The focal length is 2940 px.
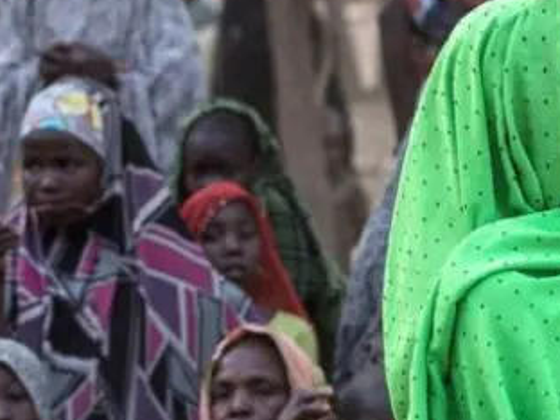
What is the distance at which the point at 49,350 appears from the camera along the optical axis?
782cm

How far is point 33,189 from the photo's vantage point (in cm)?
776

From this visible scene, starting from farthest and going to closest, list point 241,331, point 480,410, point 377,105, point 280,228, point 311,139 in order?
point 377,105 > point 311,139 > point 280,228 > point 241,331 > point 480,410

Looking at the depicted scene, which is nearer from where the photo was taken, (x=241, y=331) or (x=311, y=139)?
(x=241, y=331)

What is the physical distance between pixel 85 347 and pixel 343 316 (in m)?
0.69

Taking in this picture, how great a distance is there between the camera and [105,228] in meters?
7.88

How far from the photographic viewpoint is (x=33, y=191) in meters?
7.76

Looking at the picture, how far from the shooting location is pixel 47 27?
9.50 meters

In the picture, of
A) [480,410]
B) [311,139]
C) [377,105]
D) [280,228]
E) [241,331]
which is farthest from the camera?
[377,105]

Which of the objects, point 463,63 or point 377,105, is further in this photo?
point 377,105

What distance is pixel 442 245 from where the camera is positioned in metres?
4.51

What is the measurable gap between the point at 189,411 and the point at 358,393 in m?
0.73

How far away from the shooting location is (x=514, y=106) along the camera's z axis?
4.47m

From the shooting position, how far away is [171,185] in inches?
349

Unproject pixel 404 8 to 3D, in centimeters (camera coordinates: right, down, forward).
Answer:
(41, -66, 967)

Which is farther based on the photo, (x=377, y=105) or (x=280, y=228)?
(x=377, y=105)

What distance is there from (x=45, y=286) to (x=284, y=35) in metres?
4.26

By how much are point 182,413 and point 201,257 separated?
0.44m

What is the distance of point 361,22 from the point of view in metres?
32.3

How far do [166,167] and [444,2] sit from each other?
1.04 metres

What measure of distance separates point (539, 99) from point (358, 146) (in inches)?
719

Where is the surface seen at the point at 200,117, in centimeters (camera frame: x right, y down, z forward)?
(-24, -28, 884)

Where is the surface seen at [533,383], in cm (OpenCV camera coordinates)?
(38, 26, 439)
